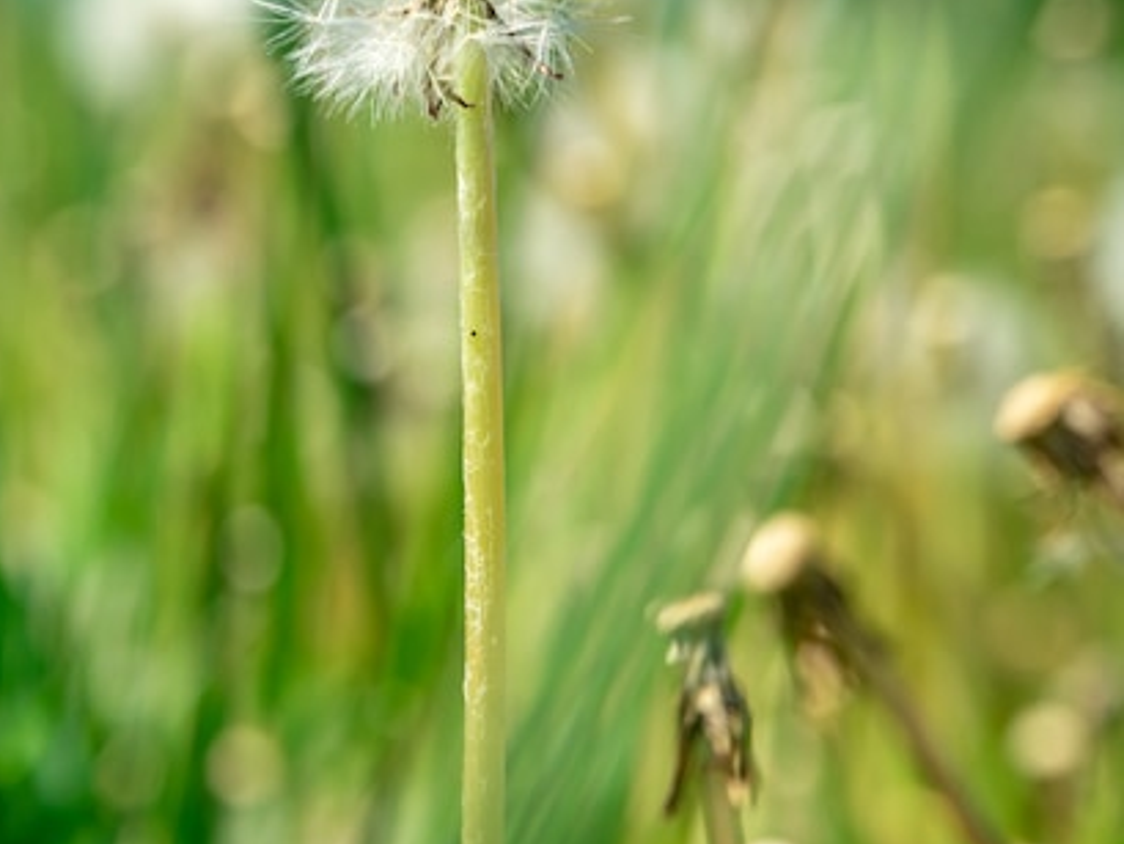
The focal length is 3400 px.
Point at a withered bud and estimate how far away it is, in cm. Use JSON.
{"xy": [707, 699], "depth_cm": 32.9}
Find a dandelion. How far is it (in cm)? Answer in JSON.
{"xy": [438, 50], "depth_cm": 31.3}
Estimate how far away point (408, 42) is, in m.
0.310
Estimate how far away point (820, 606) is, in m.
0.406
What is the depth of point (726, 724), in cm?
32.8
